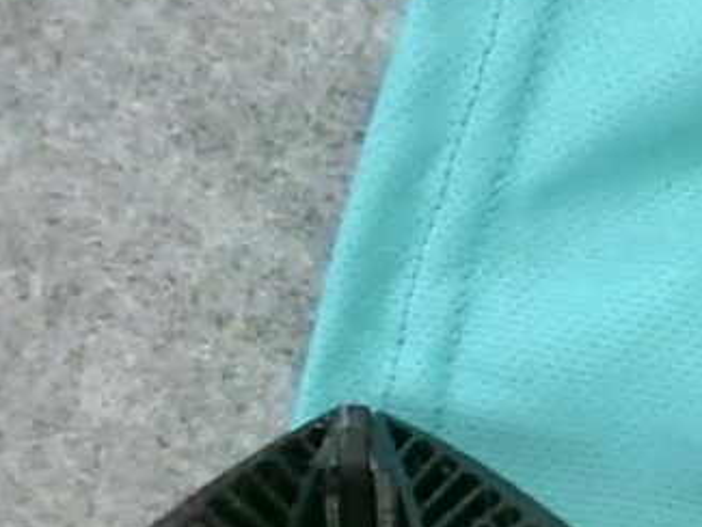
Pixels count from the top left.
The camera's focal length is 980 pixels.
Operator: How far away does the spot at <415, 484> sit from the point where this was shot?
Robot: Approx. 10.9 cm
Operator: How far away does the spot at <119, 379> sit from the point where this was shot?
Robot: Approx. 14.0 cm
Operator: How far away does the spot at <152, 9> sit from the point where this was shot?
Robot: Approx. 14.4 cm
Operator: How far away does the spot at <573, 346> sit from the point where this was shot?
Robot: Approx. 12.6 cm
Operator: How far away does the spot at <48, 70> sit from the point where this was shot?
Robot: Approx. 14.5 cm
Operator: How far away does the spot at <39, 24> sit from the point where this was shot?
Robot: Approx. 14.6 cm
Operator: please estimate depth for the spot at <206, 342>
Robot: Approx. 13.9 cm
